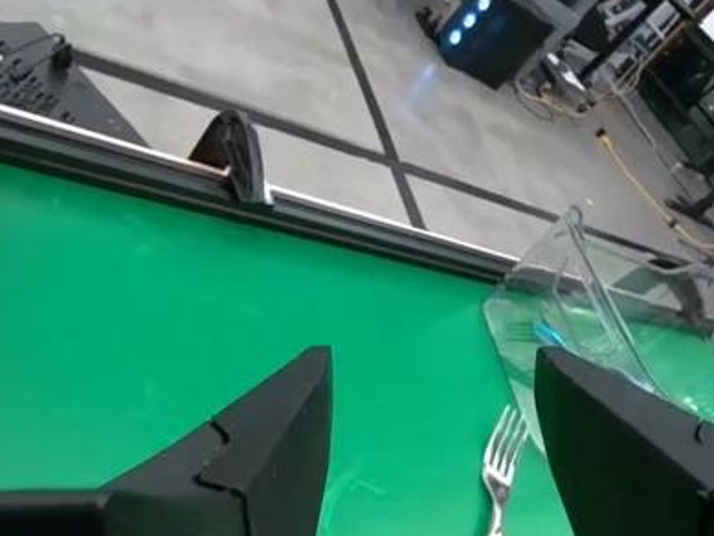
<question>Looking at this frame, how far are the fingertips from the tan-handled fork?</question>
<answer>31.3 centimetres.</answer>
